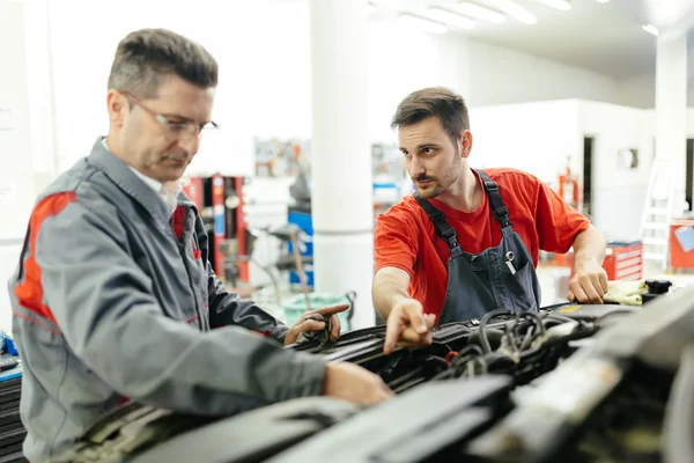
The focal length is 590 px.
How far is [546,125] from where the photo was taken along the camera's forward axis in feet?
29.8

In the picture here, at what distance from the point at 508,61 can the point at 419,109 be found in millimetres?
9847

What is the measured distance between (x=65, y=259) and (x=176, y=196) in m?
0.34

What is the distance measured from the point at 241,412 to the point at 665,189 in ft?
28.6

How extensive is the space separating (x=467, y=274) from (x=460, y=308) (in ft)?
0.37

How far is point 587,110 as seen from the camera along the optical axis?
29.7 ft

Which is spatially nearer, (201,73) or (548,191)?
(201,73)

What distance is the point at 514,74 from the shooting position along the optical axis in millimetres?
11117

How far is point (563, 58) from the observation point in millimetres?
11820

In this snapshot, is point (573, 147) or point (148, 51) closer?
point (148, 51)

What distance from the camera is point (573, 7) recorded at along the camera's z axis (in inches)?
309

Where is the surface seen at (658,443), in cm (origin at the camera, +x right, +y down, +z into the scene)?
(35, 24, 66)

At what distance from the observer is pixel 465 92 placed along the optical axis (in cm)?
1009

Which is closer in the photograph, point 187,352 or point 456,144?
point 187,352

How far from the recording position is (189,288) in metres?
1.22

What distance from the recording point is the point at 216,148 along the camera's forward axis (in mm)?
6719

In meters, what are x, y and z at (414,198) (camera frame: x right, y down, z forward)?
(0.23, -0.11, 1.99)

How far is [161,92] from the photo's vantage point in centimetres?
110

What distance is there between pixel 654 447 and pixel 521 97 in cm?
1155

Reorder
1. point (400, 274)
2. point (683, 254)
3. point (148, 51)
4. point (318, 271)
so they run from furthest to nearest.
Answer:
point (683, 254) → point (318, 271) → point (400, 274) → point (148, 51)

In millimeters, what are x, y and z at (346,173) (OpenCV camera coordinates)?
(-4, -411, 4152)

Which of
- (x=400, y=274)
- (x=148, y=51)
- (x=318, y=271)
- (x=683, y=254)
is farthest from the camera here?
(x=683, y=254)

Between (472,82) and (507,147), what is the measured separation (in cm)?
149
